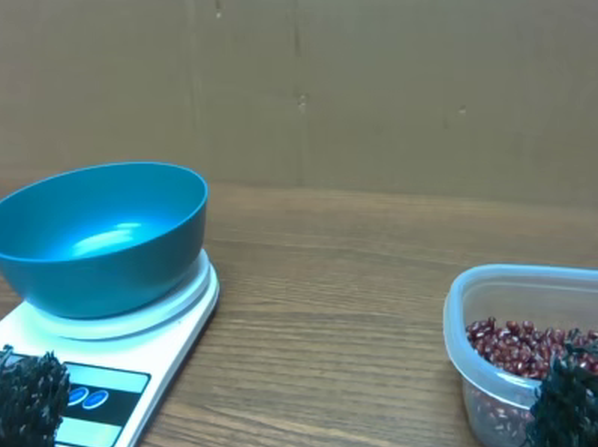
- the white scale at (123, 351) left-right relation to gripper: left
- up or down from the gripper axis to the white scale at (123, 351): down
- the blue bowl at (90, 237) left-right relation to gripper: left
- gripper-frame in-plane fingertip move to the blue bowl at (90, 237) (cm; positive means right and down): (-20, 14)
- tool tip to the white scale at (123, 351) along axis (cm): 19
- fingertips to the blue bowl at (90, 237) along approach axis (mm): 315
